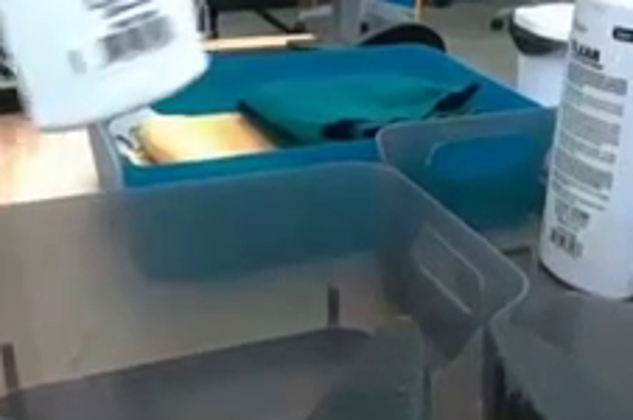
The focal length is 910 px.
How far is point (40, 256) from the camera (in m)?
0.360
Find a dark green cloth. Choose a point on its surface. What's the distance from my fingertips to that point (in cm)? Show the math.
Where the fingertips would meet: pixel (468, 361), depth ≈ 10.9 cm
Dark green cloth: pixel (309, 110), depth ≈ 56.6 cm
Forward = object depth − fingertip depth = 56.6 − 10.9 = 45.7 cm
Right of the fingertips ≈ -5.5 cm
Down from the fingertips ≈ -7.9 cm
Straight-line distance = √(forward² + right² + down²) = √(45.7² + (-5.5)² + (-7.9)²) = 46.7 cm
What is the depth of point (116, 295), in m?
0.380
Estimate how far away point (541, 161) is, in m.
0.516
